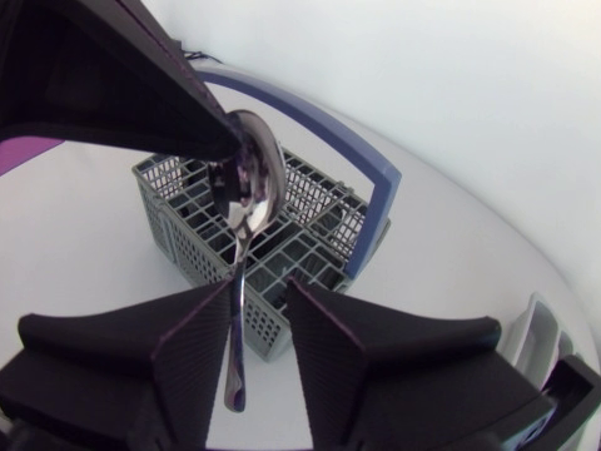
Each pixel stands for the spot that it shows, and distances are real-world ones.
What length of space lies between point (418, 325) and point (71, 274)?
37.3 cm

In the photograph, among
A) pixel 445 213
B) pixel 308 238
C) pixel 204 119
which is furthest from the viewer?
pixel 445 213

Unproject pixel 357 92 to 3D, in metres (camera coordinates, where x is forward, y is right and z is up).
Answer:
(0.624, 0.145, 0.317)

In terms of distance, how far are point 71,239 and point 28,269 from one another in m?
0.083

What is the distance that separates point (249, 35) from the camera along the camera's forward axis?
694 millimetres

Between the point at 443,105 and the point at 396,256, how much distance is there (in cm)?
36.0

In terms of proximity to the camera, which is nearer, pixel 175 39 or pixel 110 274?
pixel 110 274

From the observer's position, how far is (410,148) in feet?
2.045

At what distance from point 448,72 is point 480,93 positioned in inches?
3.08

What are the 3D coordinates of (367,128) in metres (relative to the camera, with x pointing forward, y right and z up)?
(0.649, 0.166, 0.231)

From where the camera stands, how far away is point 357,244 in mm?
194

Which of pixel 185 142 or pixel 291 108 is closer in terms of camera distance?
pixel 185 142

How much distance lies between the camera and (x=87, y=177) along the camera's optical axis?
0.373 meters

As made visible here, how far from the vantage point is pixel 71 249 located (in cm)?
28.7

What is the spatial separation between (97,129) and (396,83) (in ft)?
2.077

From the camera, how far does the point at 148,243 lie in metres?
0.326

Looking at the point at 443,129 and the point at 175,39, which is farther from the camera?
the point at 175,39

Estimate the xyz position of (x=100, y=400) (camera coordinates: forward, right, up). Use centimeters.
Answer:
(3.0, -2.9, -2.8)

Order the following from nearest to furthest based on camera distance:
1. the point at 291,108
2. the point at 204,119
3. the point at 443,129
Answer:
1. the point at 204,119
2. the point at 291,108
3. the point at 443,129

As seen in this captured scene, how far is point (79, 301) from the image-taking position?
250mm

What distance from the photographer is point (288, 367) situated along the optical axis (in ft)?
0.882

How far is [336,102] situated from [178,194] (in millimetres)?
565

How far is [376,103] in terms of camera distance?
0.612 m
